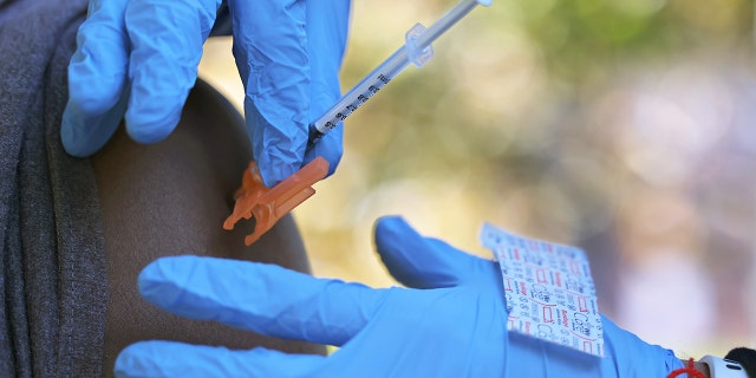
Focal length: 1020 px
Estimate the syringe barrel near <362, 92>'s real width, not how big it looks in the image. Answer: Approximately 6 millimeters.
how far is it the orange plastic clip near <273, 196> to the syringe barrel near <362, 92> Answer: I get 46 millimeters.
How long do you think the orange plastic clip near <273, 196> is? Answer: 40 millimeters.
